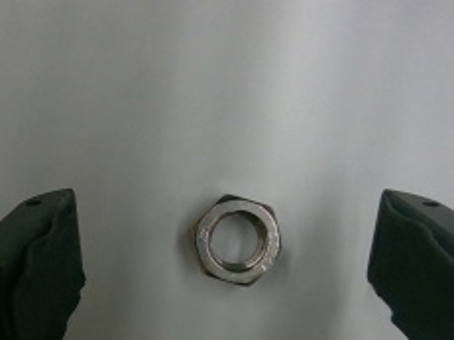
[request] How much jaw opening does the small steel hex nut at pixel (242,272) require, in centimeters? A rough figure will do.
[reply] approx. 2 cm
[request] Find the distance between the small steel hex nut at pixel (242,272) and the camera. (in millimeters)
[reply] approx. 109 mm
